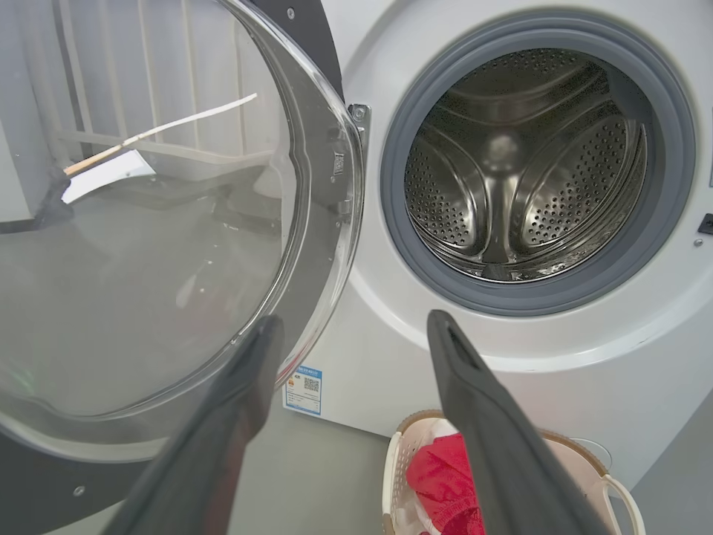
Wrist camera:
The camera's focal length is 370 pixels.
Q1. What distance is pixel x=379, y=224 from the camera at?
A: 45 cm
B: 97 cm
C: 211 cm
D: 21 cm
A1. A

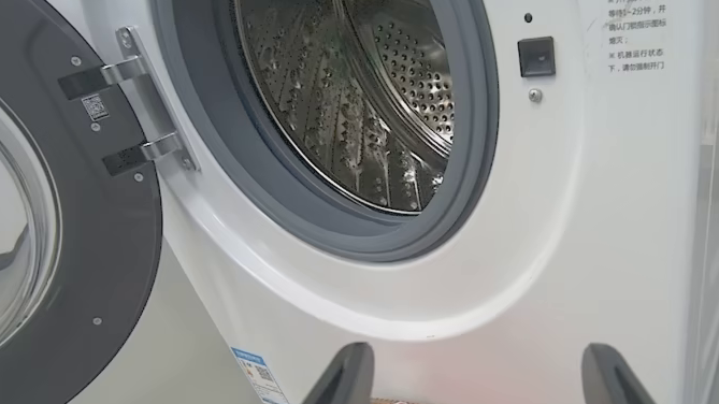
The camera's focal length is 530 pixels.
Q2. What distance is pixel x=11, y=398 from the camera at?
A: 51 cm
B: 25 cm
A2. A

